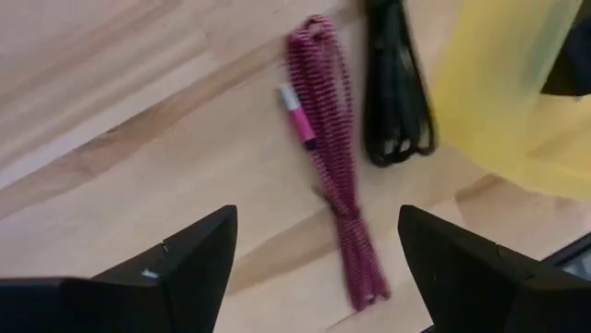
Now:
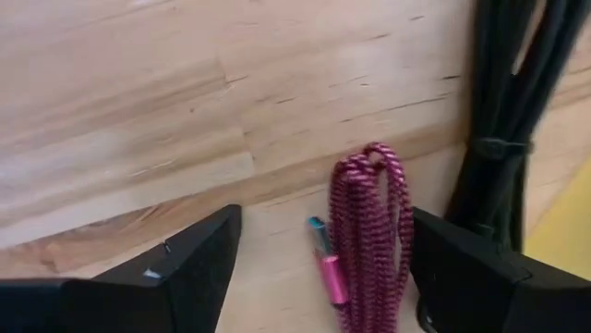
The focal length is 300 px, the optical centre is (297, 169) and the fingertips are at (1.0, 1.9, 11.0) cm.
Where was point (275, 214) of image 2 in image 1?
[247, 93]
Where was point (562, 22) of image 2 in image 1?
out of view
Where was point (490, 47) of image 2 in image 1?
out of view
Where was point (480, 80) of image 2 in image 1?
out of view
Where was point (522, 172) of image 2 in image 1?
[401, 10]
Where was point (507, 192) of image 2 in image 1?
[395, 25]
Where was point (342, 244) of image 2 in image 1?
[301, 99]
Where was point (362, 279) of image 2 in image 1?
[322, 125]
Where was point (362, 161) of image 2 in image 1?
[306, 34]
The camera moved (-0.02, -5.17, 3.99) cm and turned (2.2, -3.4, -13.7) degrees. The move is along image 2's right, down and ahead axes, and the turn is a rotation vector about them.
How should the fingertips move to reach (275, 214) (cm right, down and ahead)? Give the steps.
In image 1: (247, 93)
Lens distortion: small
Corrected for the turn = (247, 93) rotated by (-2.2, 3.4, 13.7) degrees = (283, 98)
Shift in y = 98 - 214 = -116 px
Pixels from centre = 98 - 169 = -71 px
Depth = (focal length * move down - pixels from centre * move ahead) / shift = (300 * (-5.17) - (-71) * 3.99) / (-116) = (-1551 - (-283.29)) / (-116) = -1267.71 / (-116) = 10.9 cm
Right of the camera = (x - centre x) * depth / focal length = (275 - 297) * 10.9 / 300 = -0.8 cm
Down from the camera = (y - centre y) * depth / focal length = (214 - 169) * 10.9 / 300 = 1.6 cm
Offset = (right, down, depth) - fingertips = (-0.8, 1.6, 10.9) - (1.0, 1.9, 11.0) = (-1.8, -0.3, -0.1) cm
Between the fingers? yes
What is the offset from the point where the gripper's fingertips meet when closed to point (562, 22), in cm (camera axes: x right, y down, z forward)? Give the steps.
In image 1: out of view, so can't triangulate
Depth: about 9.1 cm
Right of the camera = (x - centre x) * depth / focal length = (562 - 297) * 9.1 / 300 = 8.0 cm
Down from the camera = (y - centre y) * depth / focal length = (22 - 169) * 9.1 / 300 = -4.5 cm
Offset = (right, down, depth) - fingertips = (8.0, -4.5, 9.1) - (1.0, 1.9, 11.0) = (7.0, -6.4, -1.9) cm
Between the fingers? no
